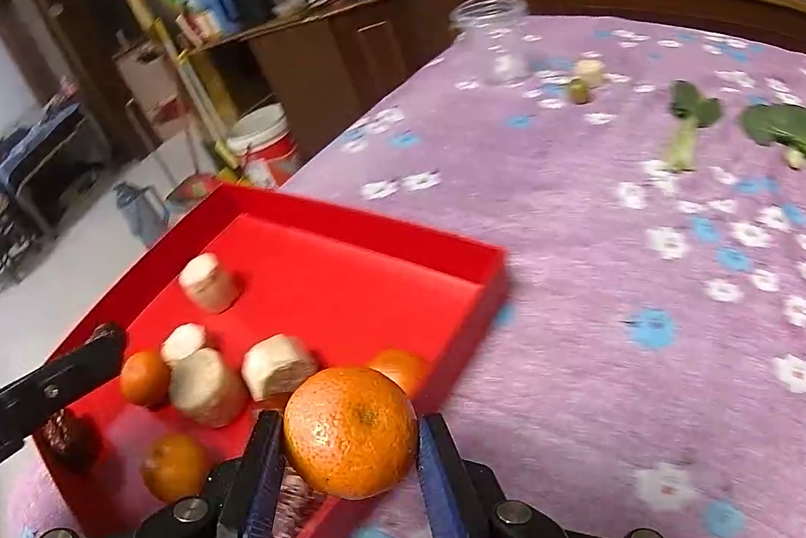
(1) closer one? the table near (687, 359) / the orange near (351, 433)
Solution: It's the orange.
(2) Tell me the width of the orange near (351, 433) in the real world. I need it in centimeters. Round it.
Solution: Maybe 3 cm.
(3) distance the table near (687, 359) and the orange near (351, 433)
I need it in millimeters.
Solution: roughly 173 mm
